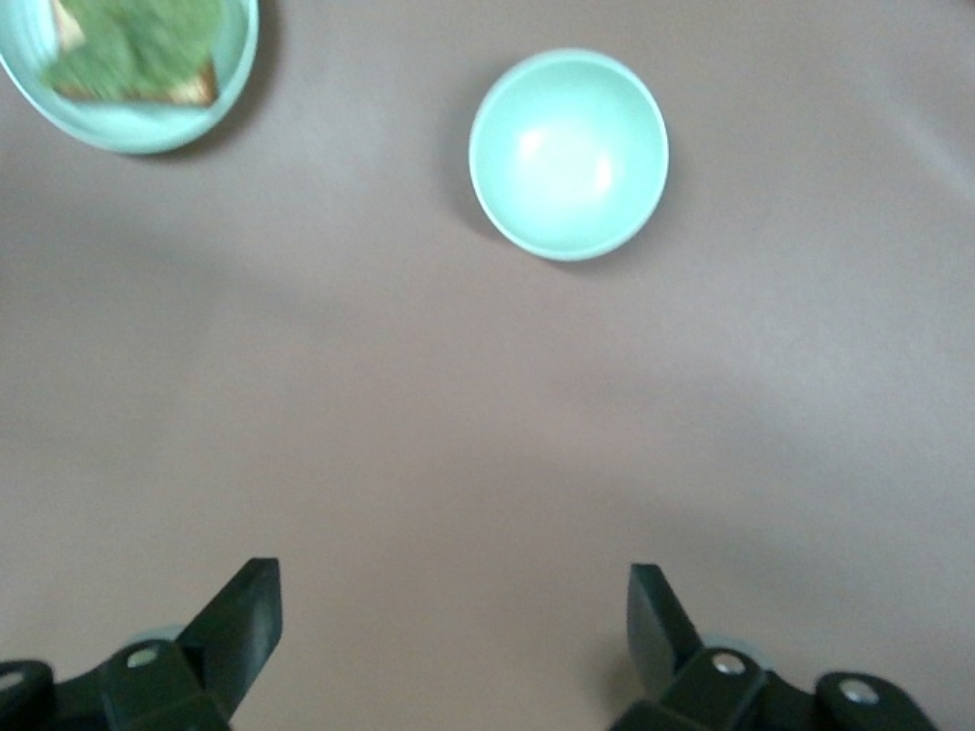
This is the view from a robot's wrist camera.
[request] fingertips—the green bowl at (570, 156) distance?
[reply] 14.3 inches
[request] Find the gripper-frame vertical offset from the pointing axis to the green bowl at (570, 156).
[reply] 7.8 inches up
